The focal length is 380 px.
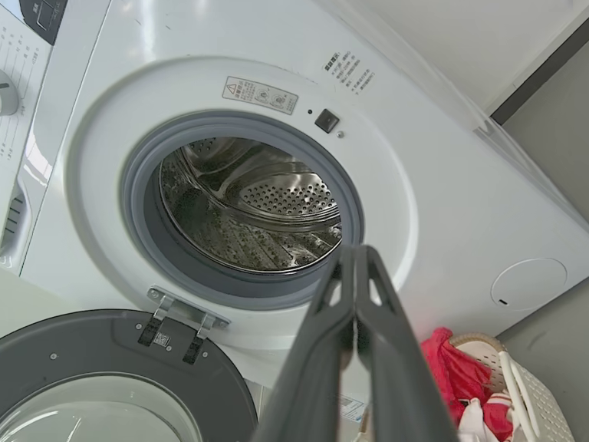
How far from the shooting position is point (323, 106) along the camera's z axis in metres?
0.443

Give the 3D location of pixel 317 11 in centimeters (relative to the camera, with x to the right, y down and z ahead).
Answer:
(2.2, -20.3, 37.2)

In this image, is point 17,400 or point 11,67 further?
point 17,400

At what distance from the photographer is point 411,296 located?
0.568 meters

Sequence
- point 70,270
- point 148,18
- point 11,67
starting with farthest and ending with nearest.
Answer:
point 70,270, point 11,67, point 148,18

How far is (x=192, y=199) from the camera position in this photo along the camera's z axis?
34.48 inches

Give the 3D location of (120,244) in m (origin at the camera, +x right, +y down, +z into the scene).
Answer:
(-0.265, 0.036, 0.618)

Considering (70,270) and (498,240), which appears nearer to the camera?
(498,240)

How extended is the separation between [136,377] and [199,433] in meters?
0.131

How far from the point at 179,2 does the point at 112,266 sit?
42.1 cm

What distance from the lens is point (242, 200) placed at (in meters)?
0.993

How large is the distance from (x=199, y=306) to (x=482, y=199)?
491 mm

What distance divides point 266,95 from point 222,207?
1.880ft

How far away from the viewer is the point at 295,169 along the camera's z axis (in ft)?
2.985

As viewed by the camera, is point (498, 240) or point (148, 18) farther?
point (498, 240)

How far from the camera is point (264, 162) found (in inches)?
36.33

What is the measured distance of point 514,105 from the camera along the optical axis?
3.119 ft

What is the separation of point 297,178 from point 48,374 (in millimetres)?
598

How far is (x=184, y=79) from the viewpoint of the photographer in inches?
17.66

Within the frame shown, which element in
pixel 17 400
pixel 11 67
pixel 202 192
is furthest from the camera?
pixel 202 192

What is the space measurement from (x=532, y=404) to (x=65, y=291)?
70.2 cm

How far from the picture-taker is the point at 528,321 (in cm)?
60.2

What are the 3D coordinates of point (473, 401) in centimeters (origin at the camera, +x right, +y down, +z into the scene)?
(26.5, 27.0, 52.0)
